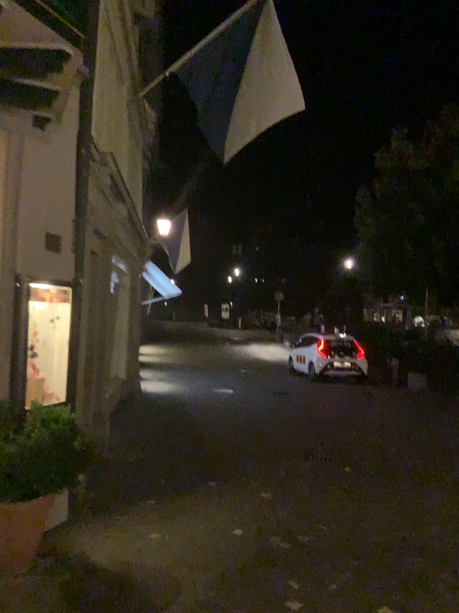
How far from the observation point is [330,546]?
3910 millimetres

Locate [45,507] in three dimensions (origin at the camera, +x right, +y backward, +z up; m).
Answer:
(-1.16, -3.25, -1.31)

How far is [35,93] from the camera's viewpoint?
327 cm

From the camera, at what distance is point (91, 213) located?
4660mm

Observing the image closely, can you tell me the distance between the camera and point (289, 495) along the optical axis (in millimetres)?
4953

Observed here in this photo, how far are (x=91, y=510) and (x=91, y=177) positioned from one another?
289 centimetres

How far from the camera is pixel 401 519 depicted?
446 cm

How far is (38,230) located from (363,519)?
3.59 m

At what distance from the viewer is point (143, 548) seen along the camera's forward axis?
373cm

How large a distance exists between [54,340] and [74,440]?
1156mm

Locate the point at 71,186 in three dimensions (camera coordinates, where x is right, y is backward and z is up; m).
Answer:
(-1.26, -4.12, 0.91)

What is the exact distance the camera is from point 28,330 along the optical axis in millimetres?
3828

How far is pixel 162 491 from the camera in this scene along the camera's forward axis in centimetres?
495

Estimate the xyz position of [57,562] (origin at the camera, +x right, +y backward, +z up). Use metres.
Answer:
(-1.14, -3.40, -1.74)

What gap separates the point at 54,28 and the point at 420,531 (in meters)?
4.44

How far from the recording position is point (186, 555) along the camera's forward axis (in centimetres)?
365
